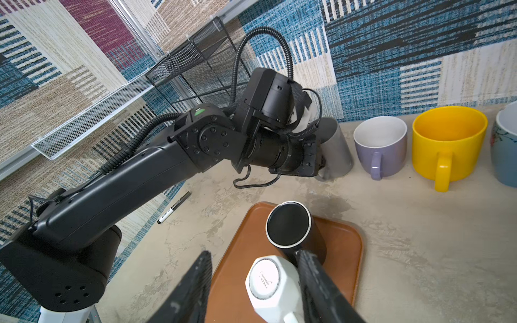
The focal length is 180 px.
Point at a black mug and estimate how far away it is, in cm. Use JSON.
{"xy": [293, 233], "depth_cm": 28.3}
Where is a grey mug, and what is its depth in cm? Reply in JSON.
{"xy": [332, 141], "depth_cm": 37.7}
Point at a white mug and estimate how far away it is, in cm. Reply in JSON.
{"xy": [273, 290], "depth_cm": 23.0}
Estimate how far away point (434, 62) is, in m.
0.390
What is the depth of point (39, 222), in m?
0.178
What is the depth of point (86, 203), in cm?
18.5
